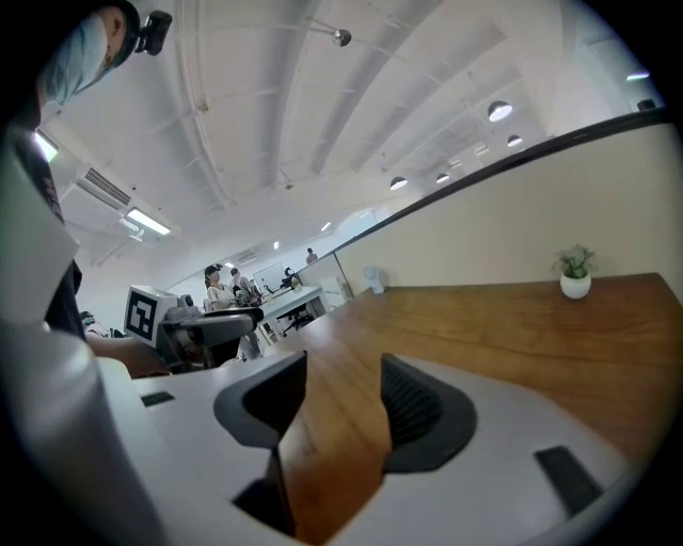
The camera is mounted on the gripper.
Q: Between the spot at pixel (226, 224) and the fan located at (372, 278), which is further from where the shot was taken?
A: The spot at pixel (226, 224).
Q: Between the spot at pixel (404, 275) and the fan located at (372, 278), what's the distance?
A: 0.14 m.
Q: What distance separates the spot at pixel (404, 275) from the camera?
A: 0.61 m.
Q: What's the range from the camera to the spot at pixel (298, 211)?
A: 4.33 m.
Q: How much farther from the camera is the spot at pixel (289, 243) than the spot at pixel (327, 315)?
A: 4.17 m.
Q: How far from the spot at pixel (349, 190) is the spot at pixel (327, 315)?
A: 4.85 m.
